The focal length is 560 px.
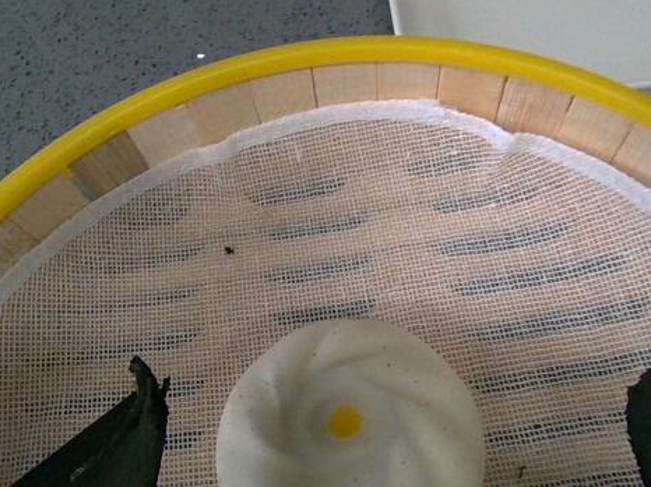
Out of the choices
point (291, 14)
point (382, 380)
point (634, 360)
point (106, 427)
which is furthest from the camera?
point (291, 14)

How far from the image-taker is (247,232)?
166mm

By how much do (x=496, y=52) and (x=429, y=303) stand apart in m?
0.067

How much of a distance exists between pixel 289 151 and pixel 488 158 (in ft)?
0.188

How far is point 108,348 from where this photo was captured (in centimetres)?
15.2

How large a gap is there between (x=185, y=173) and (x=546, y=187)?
0.336 feet

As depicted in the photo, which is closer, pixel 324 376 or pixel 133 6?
pixel 324 376

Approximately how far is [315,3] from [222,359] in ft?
0.580

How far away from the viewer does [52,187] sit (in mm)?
144

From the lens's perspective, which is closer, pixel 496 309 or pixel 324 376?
pixel 324 376

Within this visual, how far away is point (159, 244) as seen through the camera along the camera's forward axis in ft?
0.540

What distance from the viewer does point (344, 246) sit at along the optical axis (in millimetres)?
162

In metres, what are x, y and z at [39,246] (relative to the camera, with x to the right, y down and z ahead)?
(-0.076, 0.001, 0.149)

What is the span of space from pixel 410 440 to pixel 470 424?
15 mm

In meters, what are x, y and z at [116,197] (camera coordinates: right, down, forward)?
(-0.059, -0.013, 0.159)

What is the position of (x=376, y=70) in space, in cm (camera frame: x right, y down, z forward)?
(1.4, -4.6, 15.2)

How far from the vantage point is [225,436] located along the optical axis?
113mm

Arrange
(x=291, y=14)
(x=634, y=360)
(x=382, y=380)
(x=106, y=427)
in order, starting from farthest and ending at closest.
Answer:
(x=291, y=14), (x=634, y=360), (x=382, y=380), (x=106, y=427)

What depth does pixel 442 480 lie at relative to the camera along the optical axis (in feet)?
0.338

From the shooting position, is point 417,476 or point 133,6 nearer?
point 417,476

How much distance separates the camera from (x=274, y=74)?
0.498ft

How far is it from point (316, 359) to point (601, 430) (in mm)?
73

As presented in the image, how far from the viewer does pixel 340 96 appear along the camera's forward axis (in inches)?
6.27
